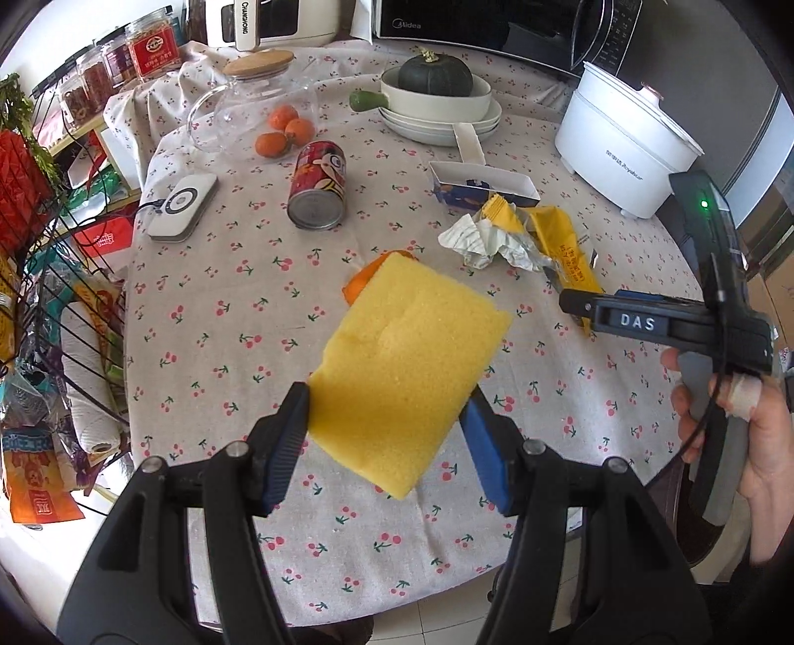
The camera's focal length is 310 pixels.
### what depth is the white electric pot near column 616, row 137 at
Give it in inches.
10.4

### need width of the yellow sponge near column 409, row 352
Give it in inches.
2.3

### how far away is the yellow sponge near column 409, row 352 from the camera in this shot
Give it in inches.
4.5

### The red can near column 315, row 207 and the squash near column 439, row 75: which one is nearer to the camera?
red can

